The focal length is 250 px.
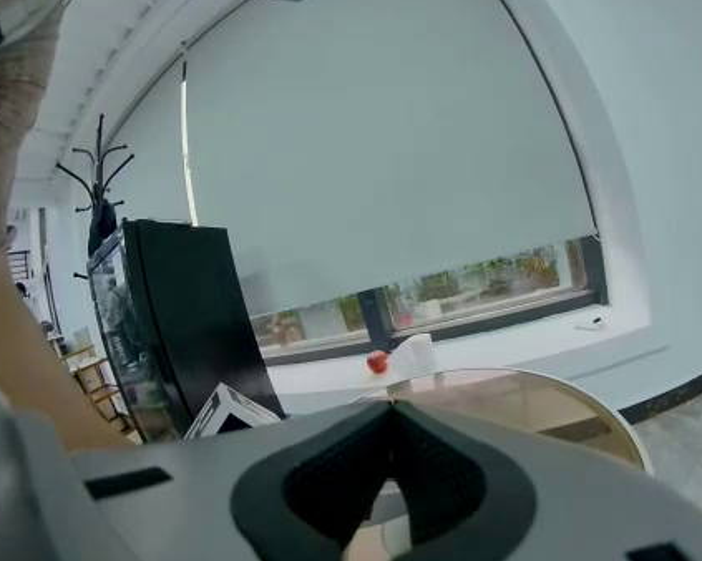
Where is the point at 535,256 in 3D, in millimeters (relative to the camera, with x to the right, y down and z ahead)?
(796, -109, 908)

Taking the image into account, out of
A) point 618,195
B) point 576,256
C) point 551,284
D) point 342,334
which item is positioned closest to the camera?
point 618,195

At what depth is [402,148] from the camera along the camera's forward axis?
2.692 ft

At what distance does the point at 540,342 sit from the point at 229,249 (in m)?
1.125

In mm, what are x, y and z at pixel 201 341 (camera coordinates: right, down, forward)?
(-463, 182, 731)

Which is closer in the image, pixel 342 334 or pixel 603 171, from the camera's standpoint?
pixel 603 171

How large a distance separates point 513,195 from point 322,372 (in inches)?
38.77

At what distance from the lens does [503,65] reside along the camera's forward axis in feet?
2.072

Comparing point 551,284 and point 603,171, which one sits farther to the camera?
point 551,284

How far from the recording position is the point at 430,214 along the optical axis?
2.673ft

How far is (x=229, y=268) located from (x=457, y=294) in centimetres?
93.8

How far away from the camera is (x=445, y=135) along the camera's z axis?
2.481 feet

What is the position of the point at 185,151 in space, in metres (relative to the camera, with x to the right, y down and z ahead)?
(-0.975, -0.723, 1.271)

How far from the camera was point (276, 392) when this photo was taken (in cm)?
95.4

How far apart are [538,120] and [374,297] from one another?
89.7 cm

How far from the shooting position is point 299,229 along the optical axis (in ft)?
3.350

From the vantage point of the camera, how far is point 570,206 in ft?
2.042

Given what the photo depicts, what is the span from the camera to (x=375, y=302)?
38.74 inches

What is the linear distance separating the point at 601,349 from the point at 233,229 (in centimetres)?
150.3

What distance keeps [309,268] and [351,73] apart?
0.808 metres

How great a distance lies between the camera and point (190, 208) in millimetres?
1289

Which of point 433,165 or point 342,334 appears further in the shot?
point 342,334

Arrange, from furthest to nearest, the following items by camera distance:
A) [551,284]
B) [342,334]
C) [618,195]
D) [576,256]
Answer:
[342,334], [551,284], [576,256], [618,195]
